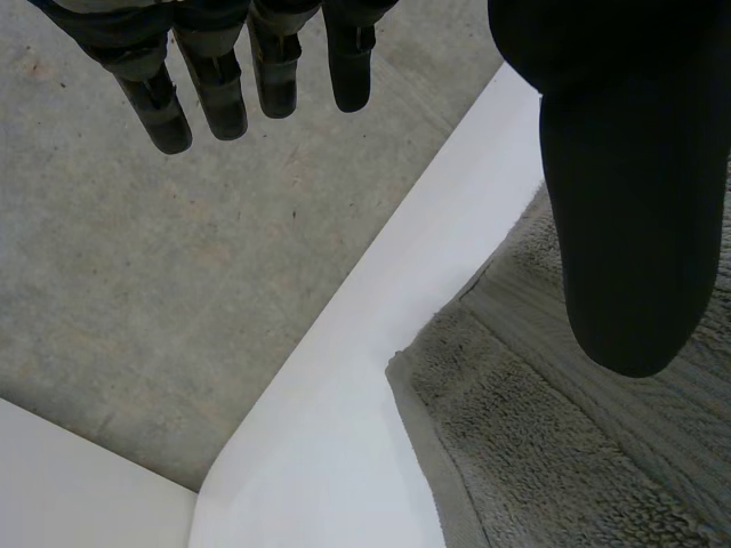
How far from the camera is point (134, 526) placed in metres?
0.456

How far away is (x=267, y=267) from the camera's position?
55.3 centimetres

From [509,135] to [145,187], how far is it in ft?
1.295

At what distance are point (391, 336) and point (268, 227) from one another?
0.250 metres

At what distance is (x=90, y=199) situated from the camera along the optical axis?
0.493 metres

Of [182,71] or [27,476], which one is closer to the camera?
[27,476]

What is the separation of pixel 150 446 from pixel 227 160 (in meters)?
0.366

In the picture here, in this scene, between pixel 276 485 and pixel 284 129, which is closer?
pixel 276 485

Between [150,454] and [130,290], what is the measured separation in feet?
0.688

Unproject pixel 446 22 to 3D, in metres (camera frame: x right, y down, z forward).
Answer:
(0.099, -0.321, 0.558)

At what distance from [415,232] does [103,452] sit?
0.440 m

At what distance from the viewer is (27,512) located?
0.393 meters

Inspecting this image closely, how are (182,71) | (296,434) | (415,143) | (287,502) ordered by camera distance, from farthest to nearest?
(415,143)
(182,71)
(296,434)
(287,502)

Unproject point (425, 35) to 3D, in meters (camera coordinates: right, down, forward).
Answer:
(0.073, -0.302, 0.555)

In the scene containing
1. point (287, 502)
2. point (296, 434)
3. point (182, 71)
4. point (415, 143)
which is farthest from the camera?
point (415, 143)

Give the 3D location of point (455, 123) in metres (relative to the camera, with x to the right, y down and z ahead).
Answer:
(0.115, -0.200, 0.581)

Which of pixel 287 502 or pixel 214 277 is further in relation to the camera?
pixel 214 277

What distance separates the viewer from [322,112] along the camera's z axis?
0.539 metres

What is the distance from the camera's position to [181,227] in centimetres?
52.1

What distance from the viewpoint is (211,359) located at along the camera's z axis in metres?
0.554

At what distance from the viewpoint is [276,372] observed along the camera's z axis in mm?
575

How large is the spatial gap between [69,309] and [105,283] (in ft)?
0.163

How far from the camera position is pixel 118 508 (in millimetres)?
462
